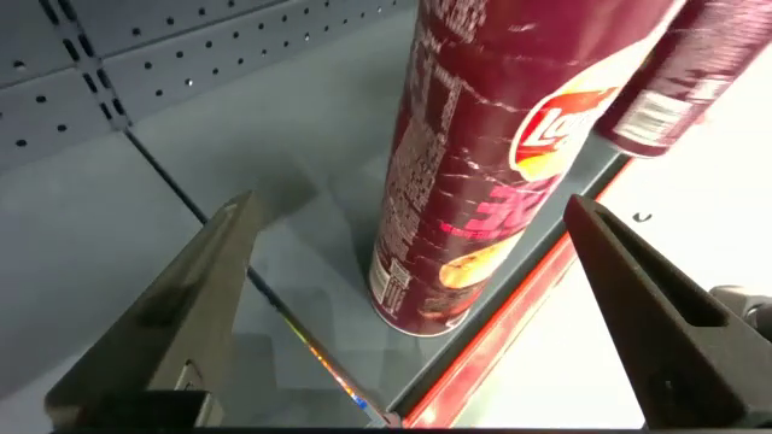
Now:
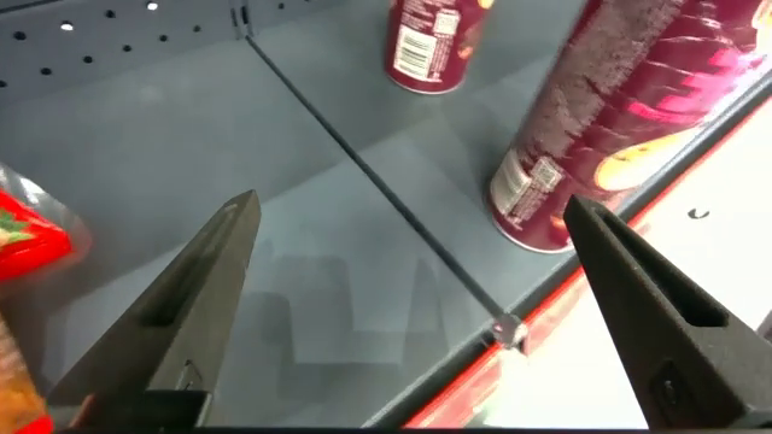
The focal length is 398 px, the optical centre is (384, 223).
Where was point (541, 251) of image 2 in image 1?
[423, 336]
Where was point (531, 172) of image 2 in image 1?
[389, 270]
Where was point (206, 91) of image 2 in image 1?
[75, 195]
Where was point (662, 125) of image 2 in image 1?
[476, 241]
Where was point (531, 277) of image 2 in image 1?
[415, 364]
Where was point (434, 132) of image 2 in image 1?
[317, 214]
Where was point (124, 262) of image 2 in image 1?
out of view
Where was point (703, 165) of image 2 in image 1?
hidden
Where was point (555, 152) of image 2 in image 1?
[399, 255]
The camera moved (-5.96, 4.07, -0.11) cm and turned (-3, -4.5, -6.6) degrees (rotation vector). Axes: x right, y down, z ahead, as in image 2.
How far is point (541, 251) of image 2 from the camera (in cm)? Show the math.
Same point in image 1: (423, 336)
Lens distortion: small
Without the rotation = (423, 336) rotated by (3, 4.5, 6.6) degrees = (442, 320)
Disparity in x = 442 - 541 = -99 px
Pixels from centre = 442 - 384 = 58 px
Depth = (focal length · move right - pixels from centre · move ahead) / disparity = (398 · (-5.96) - 58 · (-0.11)) / (-99) = (-2372.08 - (-6.38)) / (-99) = -2365.7 / (-99) = 23.9 cm
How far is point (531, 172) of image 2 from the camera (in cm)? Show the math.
Same point in image 1: (389, 270)
Lens distortion: small
Without the rotation = (389, 270) rotated by (3, 4.5, 6.6) degrees = (416, 251)
Disparity in x = 416 - 531 = -115 px
Pixels from centre = 416 - 384 = 32 px
Depth = (focal length · move right - pixels from centre · move ahead) / disparity = (398 · (-5.96) - 32 · (-0.11)) / (-115) = (-2372.08 - (-3.52)) / (-115) = -2368.56 / (-115) = 20.6 cm
